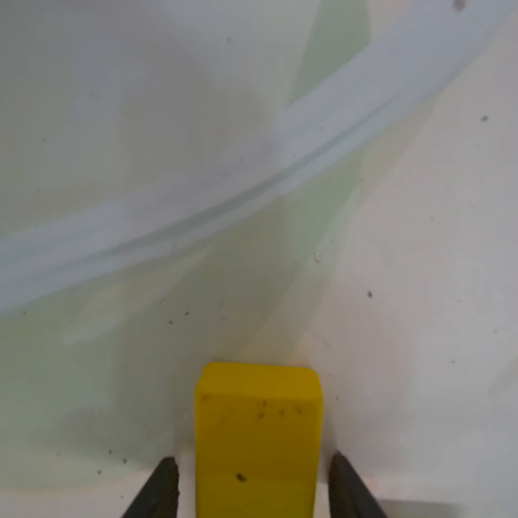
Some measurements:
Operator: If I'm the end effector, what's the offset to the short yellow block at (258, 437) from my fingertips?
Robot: right: 0.0cm, up: 2.3cm, back: 0.7cm
